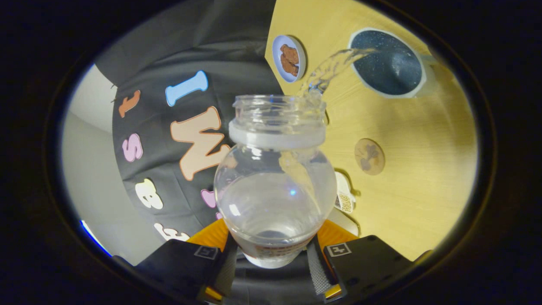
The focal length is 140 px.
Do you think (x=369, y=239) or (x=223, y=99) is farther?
(x=223, y=99)

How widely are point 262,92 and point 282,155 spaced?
719 mm

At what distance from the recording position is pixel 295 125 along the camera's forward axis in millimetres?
61

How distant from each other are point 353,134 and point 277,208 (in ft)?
1.019

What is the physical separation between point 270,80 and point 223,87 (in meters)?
0.259

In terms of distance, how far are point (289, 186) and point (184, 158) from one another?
76.0cm

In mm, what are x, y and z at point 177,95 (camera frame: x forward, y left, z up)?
(657, 568, 400)

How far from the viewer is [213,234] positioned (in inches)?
3.42

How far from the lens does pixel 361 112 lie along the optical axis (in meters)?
0.241

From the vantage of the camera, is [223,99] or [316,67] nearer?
[316,67]

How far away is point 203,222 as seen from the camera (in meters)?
0.697

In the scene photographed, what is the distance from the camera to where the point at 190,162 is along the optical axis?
2.182 ft

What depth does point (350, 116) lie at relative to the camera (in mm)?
279

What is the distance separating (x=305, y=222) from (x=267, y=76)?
798mm

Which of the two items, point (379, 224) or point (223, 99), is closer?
point (379, 224)

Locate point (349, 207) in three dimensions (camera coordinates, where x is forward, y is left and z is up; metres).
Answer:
(0.365, -0.245, -0.194)

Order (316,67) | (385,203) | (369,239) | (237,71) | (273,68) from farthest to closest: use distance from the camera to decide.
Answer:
(237,71) > (273,68) > (316,67) > (385,203) > (369,239)

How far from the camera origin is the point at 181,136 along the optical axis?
658 mm

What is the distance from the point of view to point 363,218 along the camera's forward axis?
0.318 m

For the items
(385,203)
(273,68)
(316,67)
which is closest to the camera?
(385,203)

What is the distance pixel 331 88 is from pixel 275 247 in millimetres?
372

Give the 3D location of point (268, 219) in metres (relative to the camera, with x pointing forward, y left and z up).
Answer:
(0.064, 0.001, -0.038)

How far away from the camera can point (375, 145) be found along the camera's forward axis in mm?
231
